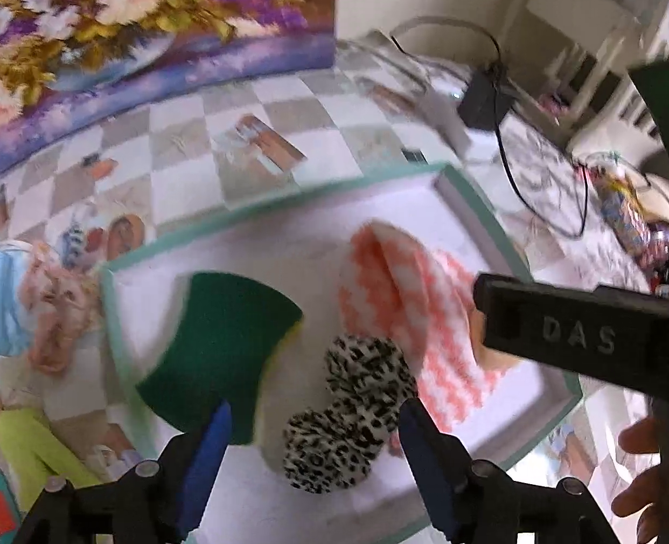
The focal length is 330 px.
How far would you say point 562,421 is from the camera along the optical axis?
0.182m

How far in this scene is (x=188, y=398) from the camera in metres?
0.159

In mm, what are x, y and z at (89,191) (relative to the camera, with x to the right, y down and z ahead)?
(-238, -90, 255)

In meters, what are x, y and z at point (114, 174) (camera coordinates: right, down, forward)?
(-0.213, -0.105, 0.266)

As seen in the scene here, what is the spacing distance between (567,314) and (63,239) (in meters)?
0.350

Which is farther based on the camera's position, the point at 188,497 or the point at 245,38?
the point at 245,38

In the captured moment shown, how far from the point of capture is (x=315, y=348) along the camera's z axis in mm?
212

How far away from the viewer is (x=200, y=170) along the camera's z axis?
27.5 centimetres

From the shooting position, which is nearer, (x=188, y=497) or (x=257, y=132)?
(x=188, y=497)

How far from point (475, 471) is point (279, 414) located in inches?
5.68

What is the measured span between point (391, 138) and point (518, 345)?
292 millimetres

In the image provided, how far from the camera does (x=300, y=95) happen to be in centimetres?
34.6

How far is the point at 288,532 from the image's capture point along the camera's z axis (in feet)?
0.506

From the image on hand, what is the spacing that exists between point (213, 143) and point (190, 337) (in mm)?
206

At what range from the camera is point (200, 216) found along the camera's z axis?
252 mm

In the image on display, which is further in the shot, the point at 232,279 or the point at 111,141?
the point at 111,141

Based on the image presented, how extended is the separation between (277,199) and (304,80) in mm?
233

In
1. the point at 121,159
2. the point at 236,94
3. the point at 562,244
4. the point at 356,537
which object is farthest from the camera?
the point at 236,94

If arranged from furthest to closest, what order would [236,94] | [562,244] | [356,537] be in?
[236,94], [562,244], [356,537]

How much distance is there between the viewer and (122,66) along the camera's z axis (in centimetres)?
27.8

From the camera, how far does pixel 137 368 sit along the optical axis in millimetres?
182

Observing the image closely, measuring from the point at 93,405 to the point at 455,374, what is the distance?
258 mm

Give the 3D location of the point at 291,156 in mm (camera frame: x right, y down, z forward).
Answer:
(-38, -109, 294)
